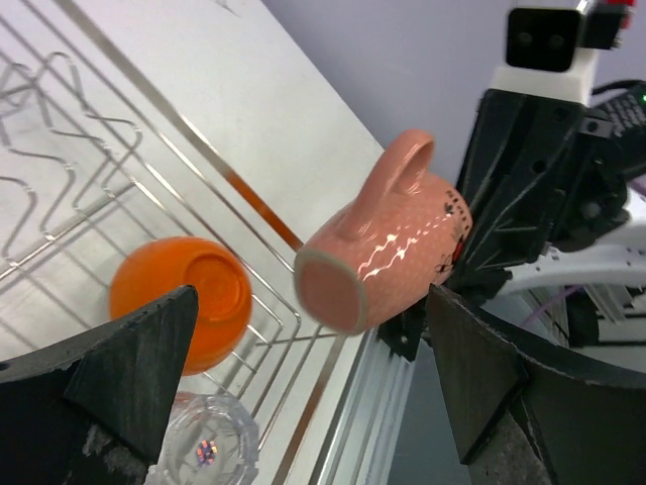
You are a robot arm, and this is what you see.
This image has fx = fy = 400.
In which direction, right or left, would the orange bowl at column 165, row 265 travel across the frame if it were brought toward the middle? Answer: right
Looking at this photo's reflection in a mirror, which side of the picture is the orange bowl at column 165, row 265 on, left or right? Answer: right
